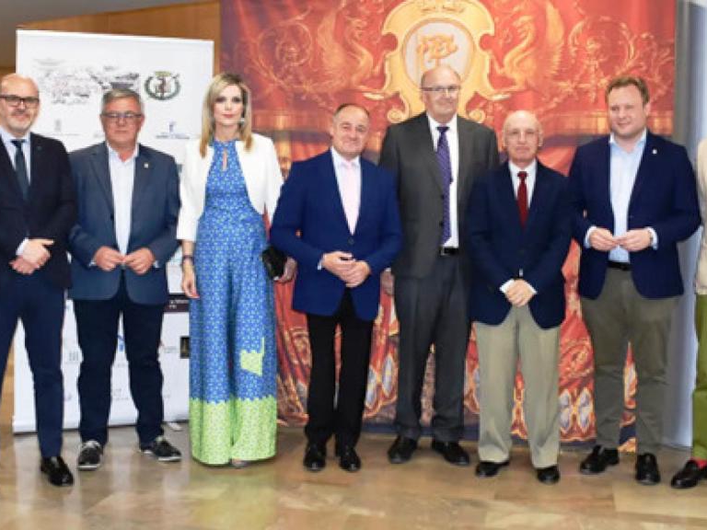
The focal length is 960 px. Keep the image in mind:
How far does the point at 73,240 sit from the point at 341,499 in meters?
1.62

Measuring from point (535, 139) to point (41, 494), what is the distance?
8.32 ft

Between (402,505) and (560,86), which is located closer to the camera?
(402,505)

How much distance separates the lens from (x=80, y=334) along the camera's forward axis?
14.2 feet

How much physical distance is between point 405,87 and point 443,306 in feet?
4.09

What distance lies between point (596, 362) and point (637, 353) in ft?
0.59

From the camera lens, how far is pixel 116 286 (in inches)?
167

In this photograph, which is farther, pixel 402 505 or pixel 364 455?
pixel 364 455

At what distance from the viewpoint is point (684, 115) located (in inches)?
191

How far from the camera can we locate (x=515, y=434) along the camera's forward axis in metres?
4.93

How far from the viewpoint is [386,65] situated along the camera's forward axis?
4.98 meters

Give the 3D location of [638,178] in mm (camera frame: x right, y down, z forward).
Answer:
(1216, -372, 4162)

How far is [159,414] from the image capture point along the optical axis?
179 inches

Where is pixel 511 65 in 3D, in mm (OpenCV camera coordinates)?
(790, -998, 4853)

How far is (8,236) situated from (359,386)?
165 centimetres

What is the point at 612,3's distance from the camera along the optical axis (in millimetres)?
4710

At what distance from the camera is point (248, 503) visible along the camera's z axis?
3.83 meters

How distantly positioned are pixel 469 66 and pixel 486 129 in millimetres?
566

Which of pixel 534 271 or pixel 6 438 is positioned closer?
pixel 534 271

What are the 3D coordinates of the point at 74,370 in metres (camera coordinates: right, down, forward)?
(-1.49, 0.56, 5.07)

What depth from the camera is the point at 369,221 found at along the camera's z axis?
4.21m
